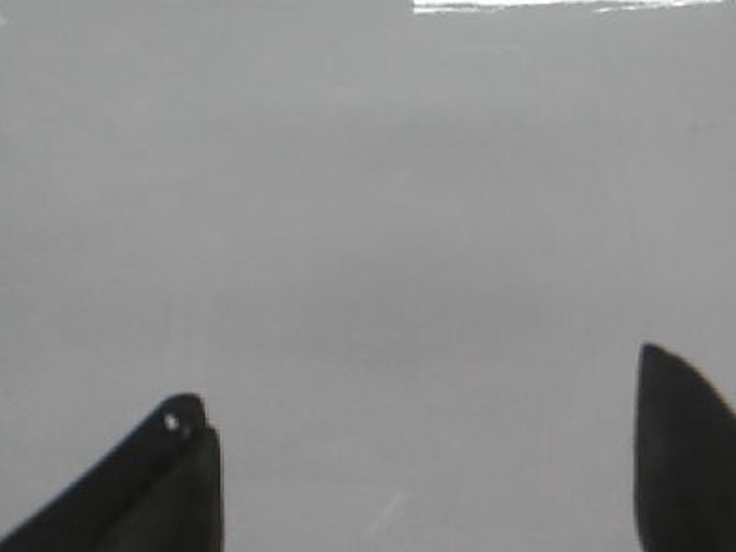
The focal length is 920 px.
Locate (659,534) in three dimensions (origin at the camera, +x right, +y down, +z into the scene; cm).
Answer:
(3.4, 3.0, 10.9)

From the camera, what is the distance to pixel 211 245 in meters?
0.399

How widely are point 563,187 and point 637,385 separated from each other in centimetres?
9.0

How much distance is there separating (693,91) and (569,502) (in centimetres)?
18.2

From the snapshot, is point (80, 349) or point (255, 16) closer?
point (255, 16)

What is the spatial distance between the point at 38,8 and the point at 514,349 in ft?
0.799

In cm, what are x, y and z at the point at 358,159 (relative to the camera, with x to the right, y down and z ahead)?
(-0.4, -4.8, 38.1)

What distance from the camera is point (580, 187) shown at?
14.68 inches

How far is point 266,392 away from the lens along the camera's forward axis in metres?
0.413

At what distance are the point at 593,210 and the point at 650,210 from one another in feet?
0.074

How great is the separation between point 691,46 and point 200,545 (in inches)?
12.16

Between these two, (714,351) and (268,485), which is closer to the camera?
(714,351)

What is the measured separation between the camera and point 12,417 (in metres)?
0.433

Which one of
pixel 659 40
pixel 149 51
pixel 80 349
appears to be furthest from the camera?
pixel 80 349

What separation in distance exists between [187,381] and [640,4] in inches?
9.77

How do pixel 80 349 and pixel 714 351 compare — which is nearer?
pixel 714 351

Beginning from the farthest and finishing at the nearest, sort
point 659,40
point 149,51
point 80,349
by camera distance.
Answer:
point 80,349 > point 149,51 > point 659,40

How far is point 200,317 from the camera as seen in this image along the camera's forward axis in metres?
0.409

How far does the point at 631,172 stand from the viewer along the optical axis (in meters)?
0.369

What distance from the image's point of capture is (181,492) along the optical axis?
0.101 meters

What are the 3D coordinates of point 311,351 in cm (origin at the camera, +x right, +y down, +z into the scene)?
(-2.4, 3.2, 40.6)

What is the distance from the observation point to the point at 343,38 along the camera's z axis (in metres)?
0.370

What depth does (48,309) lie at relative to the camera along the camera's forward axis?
16.44 inches
